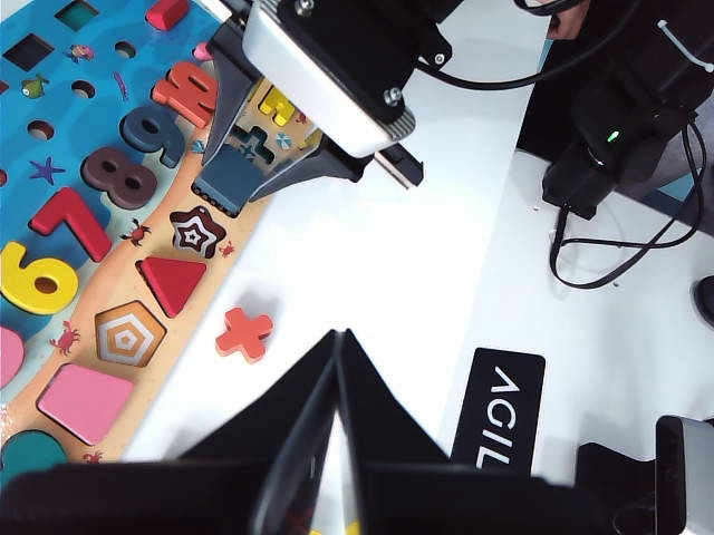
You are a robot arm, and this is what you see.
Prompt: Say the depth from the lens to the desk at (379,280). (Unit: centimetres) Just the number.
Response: 41.1

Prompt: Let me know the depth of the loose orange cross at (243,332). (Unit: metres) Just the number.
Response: 0.336

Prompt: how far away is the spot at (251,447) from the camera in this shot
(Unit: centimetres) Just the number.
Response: 6.9

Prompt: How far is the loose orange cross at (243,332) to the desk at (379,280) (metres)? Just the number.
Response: 0.123

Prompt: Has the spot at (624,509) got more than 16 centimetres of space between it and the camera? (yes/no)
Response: Yes

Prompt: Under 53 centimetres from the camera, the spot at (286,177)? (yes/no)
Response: Yes

